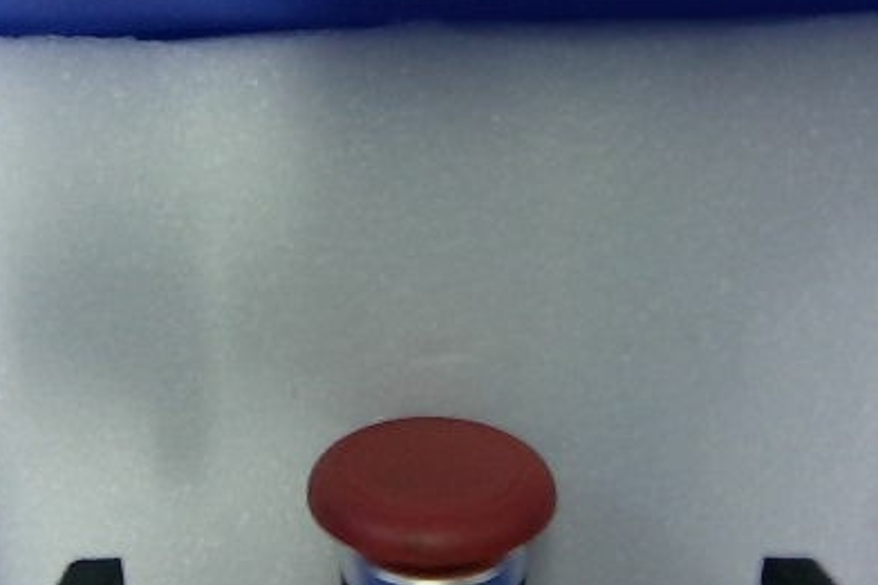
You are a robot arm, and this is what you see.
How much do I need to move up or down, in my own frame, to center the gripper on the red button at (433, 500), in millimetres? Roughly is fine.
14 mm up

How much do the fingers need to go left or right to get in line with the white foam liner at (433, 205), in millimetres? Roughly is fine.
2 mm to the left

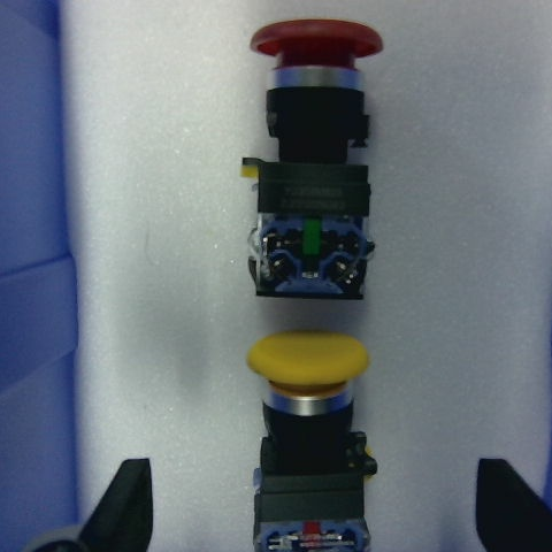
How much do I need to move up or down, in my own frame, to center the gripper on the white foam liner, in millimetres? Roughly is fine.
50 mm up

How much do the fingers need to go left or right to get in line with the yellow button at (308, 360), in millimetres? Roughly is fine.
3 mm to the left

